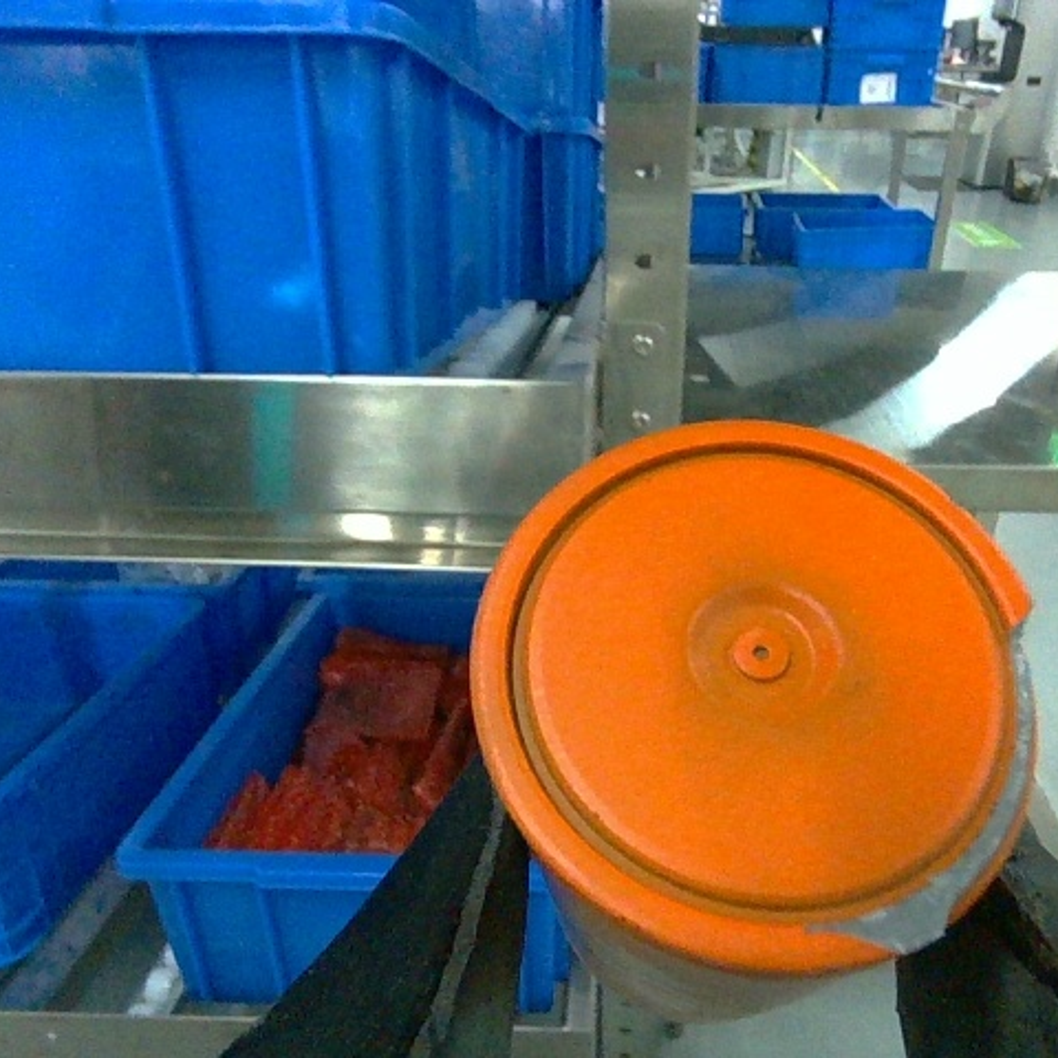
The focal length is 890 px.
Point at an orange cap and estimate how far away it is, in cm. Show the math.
Position in the image: (746, 693)
Endpoints: (505, 555), (988, 816)
Apparent span = √((988 - 505)² + (816 - 555)²) = 549 px
Physical span ≈ 4.0 cm
Depth = focal length · physical span / apparent span = 890 · 4.0 / 549 = 6.5 cm
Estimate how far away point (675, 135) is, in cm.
47.2
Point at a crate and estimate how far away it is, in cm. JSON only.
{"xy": [45, 710], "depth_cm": 110.2}
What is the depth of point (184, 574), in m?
1.150
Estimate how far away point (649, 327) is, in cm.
52.2
